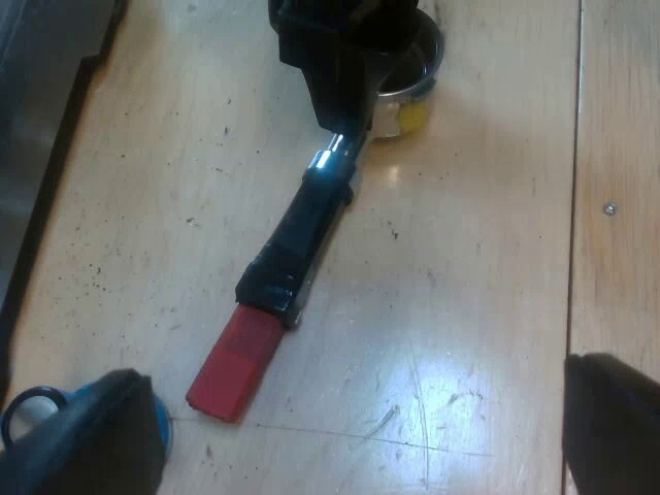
The point at (520, 439) sits 26.3cm from the camera.
Looking through the camera, the point at (23, 219) is about 28.8cm away.
The distance between the camera and the point at (102, 402) comes out to 9.9cm.
Seen from the camera, the point at (490, 458) lies at a depth of 26.2cm.
Relative to the camera, the point at (150, 177) sits at a depth of 32.0cm.
